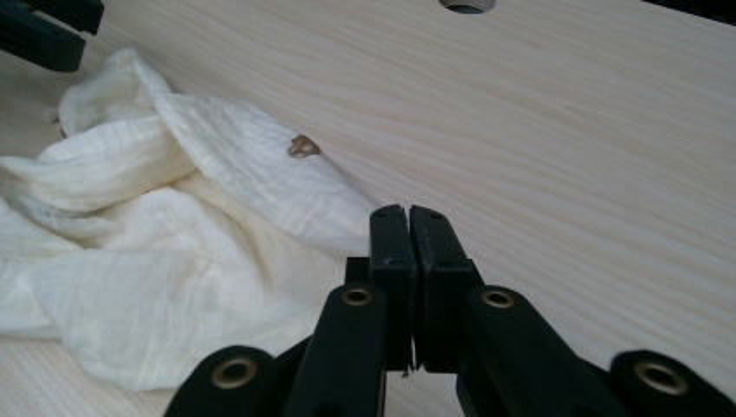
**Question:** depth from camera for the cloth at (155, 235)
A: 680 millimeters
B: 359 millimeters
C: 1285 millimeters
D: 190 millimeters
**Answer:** D

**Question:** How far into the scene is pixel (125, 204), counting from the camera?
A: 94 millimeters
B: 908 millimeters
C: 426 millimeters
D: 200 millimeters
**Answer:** D

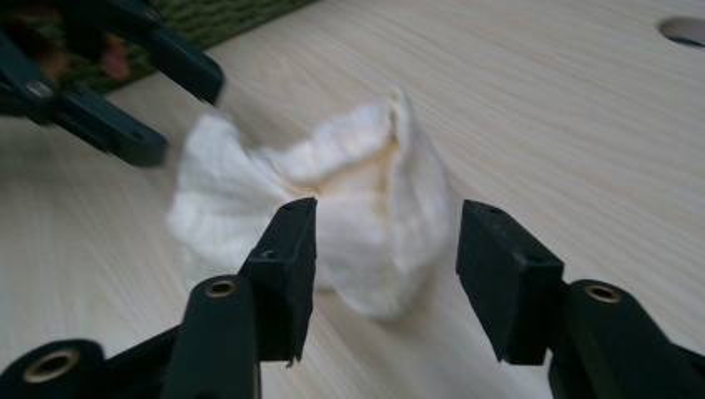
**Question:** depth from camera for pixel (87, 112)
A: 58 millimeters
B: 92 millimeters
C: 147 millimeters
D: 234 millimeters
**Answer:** C

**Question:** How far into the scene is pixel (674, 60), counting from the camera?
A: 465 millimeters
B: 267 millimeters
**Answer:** B

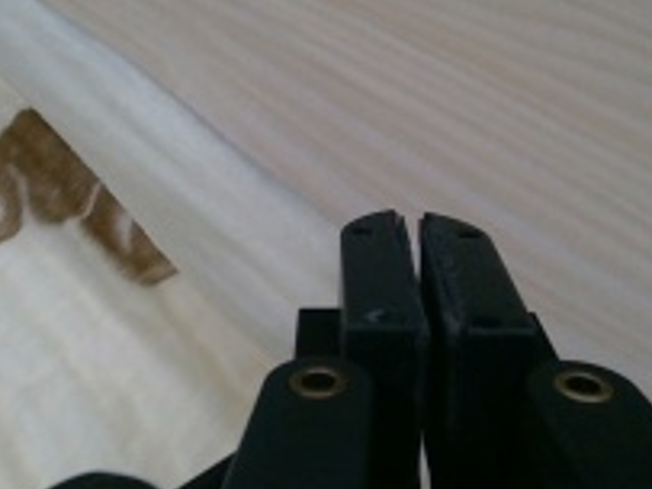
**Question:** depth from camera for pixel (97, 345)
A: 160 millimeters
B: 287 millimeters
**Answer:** A

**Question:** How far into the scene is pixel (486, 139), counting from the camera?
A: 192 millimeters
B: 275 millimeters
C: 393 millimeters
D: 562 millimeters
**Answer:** A

